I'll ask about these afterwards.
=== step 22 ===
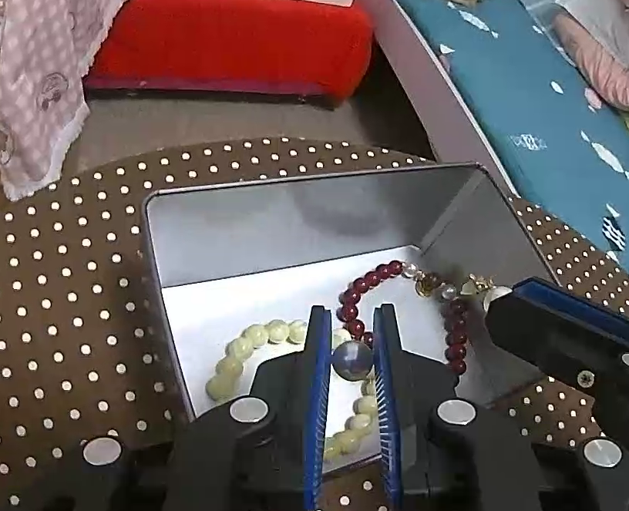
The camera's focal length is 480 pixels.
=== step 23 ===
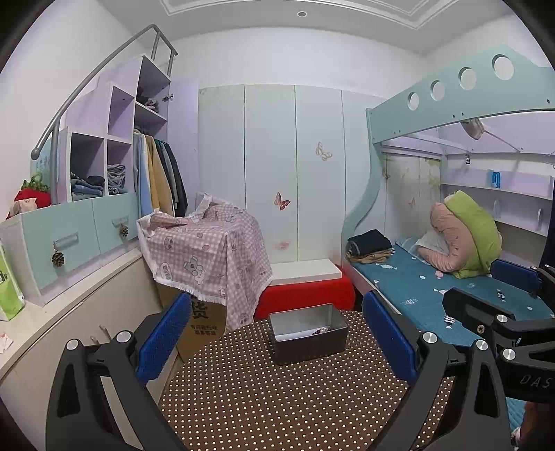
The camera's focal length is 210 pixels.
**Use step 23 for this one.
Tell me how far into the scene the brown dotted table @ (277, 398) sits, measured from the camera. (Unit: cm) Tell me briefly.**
Approximately 27.8 cm.

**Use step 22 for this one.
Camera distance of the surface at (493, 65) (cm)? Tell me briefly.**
About 102.7 cm from the camera.

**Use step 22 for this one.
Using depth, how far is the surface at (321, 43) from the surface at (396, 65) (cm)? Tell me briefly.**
20.9 cm or so.

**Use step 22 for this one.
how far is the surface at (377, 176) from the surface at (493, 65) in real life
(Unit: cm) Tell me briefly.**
Somewhere around 103.6 cm.

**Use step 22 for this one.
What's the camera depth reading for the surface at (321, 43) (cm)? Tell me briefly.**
It's about 116.8 cm away.

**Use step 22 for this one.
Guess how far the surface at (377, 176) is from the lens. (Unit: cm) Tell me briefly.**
It's roughly 17.4 cm from the lens.

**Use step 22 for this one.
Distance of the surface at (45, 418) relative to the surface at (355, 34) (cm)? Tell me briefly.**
approx 122.2 cm

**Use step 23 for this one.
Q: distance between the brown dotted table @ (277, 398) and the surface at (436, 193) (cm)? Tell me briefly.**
About 226.7 cm, straight-line.

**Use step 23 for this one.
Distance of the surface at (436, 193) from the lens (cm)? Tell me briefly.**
I'd estimate 172.3 cm.

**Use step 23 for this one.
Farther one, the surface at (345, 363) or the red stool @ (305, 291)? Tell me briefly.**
The red stool @ (305, 291) is the more distant one.

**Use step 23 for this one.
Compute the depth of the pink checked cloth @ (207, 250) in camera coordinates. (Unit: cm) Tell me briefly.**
It's 89.6 cm away.

